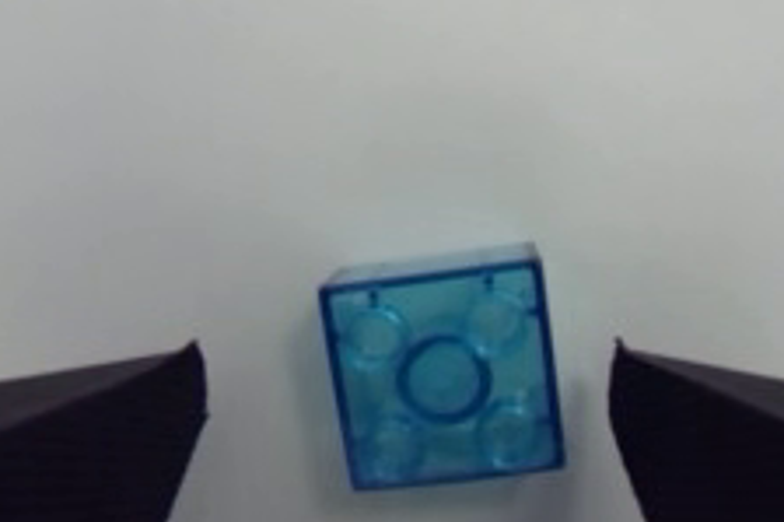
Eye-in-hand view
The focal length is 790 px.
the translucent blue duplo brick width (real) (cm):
3.1
